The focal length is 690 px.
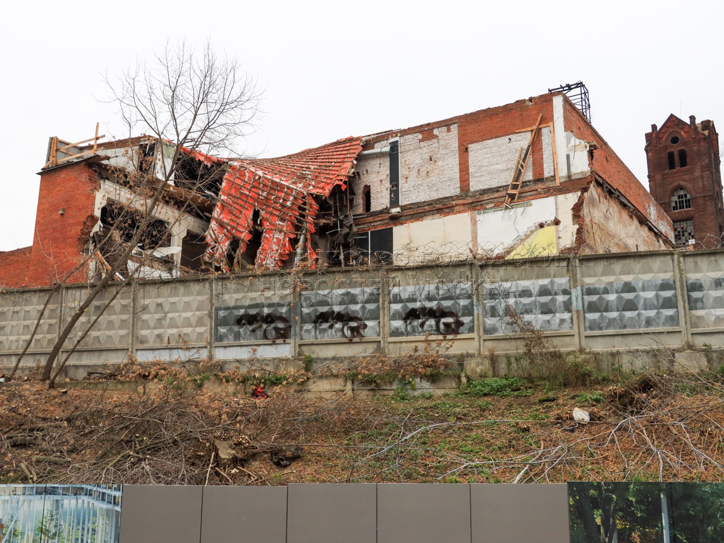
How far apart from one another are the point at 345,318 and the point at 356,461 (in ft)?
13.8

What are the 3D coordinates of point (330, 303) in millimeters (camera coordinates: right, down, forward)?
(-585, 585, 12629)

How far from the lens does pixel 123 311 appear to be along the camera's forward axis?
1366cm

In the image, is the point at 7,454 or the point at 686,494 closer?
the point at 686,494

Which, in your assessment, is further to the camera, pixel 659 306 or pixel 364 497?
pixel 659 306

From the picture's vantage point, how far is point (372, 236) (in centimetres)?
2305

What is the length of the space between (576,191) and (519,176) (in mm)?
1802

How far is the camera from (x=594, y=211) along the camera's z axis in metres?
20.6

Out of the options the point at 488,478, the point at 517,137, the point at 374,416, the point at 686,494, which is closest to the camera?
the point at 686,494

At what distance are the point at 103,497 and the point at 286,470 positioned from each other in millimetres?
2693

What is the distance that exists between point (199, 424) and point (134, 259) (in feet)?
36.1

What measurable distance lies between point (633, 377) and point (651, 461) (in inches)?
121

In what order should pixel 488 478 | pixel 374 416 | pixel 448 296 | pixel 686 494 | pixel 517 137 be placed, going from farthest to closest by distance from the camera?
pixel 517 137, pixel 448 296, pixel 374 416, pixel 488 478, pixel 686 494

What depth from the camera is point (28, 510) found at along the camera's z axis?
6337mm

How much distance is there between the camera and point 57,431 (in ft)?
31.8

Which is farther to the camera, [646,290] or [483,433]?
[646,290]

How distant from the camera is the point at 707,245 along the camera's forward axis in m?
11.8

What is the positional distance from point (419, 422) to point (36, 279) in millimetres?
16734

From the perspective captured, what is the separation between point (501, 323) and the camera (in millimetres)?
11869

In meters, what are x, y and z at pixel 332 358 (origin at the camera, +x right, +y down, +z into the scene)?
(-0.52, 1.55, 12.30)

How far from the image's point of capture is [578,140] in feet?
67.9

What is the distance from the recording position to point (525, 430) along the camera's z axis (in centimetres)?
917

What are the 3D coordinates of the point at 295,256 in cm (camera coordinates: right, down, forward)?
(-207, -47, 2152)
